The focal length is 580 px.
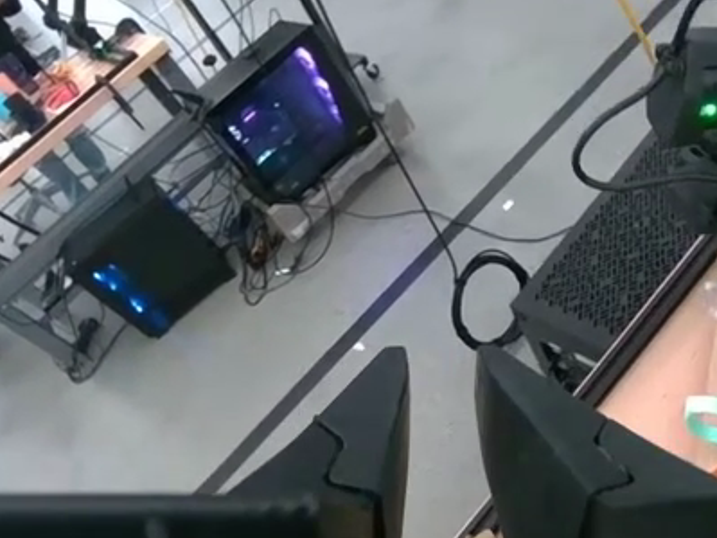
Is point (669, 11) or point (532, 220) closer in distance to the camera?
point (532, 220)

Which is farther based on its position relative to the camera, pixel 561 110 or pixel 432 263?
pixel 561 110

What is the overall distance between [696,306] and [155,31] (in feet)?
8.089

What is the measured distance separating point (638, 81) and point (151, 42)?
1.948 metres

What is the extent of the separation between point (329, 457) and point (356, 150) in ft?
8.339

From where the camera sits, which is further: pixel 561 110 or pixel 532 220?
pixel 561 110

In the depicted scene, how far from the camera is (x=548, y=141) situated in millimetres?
2290

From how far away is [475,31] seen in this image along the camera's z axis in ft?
10.257

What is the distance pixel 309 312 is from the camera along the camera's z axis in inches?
88.22

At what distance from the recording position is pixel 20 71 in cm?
244.0

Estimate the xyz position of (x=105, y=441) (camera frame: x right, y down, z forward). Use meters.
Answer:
(-0.992, 0.678, 2.316)

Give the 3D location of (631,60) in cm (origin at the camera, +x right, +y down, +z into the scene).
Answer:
(114.9, -87.7, 237.9)

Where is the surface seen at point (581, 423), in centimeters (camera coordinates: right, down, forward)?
(2.8, 2.0, 7.2)

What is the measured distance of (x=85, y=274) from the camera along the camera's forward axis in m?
2.311

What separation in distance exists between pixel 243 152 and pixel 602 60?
1583 mm

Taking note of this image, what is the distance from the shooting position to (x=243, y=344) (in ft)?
7.540

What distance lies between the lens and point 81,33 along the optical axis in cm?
253.7

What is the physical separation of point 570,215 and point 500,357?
2.023 meters

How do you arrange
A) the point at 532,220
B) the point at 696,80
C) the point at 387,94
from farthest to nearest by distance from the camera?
the point at 387,94, the point at 532,220, the point at 696,80

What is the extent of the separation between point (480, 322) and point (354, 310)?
535 mm

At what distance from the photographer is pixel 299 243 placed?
8.352 ft

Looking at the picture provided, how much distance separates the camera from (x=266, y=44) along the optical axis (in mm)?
2283

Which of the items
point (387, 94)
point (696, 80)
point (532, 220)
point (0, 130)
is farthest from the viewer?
point (387, 94)
